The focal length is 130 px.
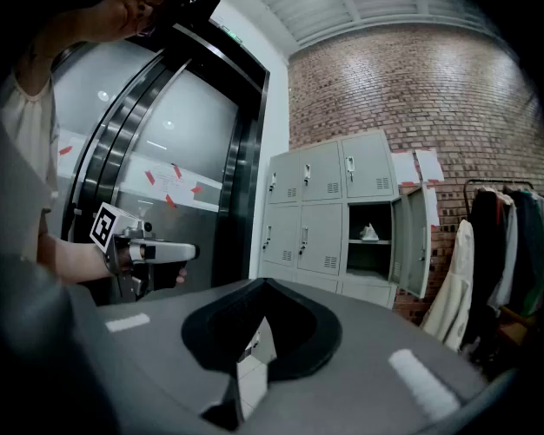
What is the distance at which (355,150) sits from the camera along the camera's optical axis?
70.0 cm

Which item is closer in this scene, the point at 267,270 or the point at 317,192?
the point at 317,192

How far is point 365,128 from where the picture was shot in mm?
1003

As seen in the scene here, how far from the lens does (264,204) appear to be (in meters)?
1.070

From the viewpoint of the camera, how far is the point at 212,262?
0.905 meters

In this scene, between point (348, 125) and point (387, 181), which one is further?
point (348, 125)

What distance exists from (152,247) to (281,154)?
1098 millimetres

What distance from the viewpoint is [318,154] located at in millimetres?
853

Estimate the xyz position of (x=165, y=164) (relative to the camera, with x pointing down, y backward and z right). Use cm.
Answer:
(-33.4, -65.7, -67.2)

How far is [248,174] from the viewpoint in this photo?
3.196ft

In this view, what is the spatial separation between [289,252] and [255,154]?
2.632 feet

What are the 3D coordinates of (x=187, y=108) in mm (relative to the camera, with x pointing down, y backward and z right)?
(-839, -717, -647)

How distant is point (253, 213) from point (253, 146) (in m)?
0.560

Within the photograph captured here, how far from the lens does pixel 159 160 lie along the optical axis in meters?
0.625

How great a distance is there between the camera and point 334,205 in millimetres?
750

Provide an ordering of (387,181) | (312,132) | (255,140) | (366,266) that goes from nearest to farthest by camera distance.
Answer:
(387,181) → (366,266) → (255,140) → (312,132)

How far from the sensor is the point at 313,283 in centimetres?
74.6

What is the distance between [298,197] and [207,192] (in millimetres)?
664

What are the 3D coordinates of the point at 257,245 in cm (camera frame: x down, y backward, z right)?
(22.1, -102.3, -11.3)

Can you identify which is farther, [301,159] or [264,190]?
[264,190]

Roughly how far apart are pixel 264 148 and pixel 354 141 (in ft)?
2.416

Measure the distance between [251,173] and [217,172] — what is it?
0.277 metres

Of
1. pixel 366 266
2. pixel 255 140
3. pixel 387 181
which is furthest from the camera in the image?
pixel 255 140
